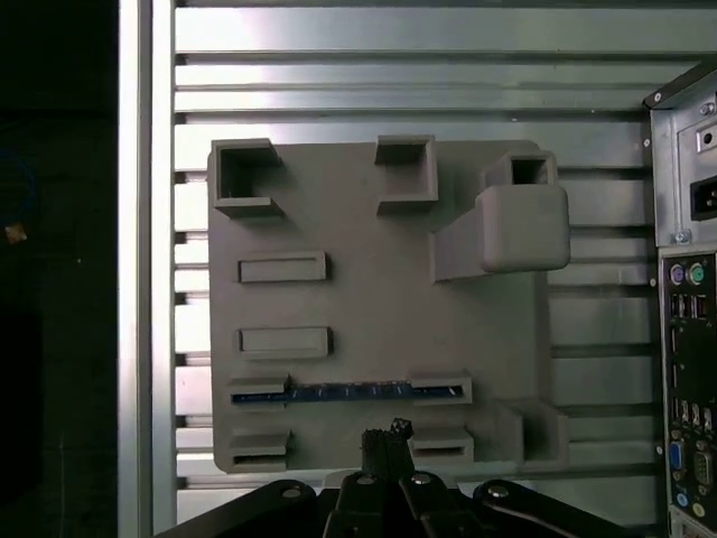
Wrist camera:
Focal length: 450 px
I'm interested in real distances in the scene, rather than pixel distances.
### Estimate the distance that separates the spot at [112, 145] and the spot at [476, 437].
I get 1157 mm.

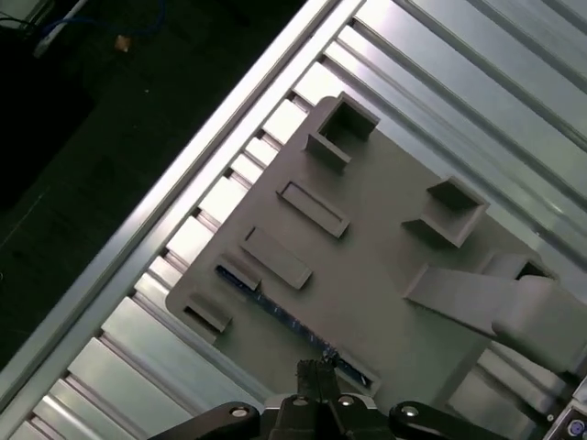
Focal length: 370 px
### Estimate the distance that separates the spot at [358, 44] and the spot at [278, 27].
I get 968 mm.

